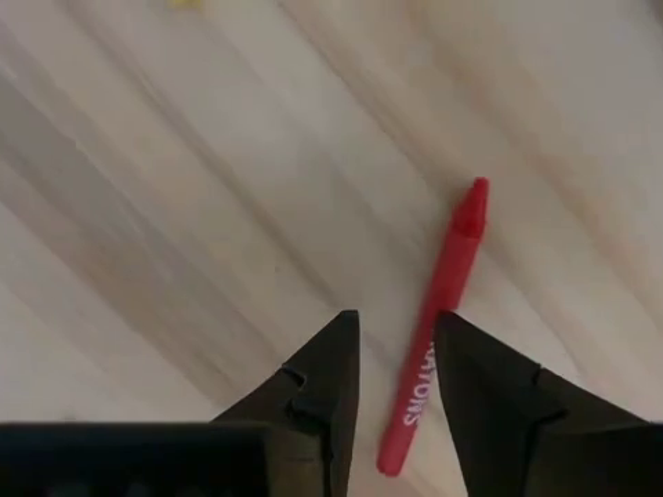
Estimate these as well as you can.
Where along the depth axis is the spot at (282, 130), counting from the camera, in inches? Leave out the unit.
4.1
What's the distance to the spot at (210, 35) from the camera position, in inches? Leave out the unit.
3.9
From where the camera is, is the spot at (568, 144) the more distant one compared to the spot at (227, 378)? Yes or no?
no
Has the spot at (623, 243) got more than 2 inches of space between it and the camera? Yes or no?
yes
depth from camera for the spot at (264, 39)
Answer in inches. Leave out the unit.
3.8
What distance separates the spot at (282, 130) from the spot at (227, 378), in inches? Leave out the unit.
2.8
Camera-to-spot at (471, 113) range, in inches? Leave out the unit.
3.8
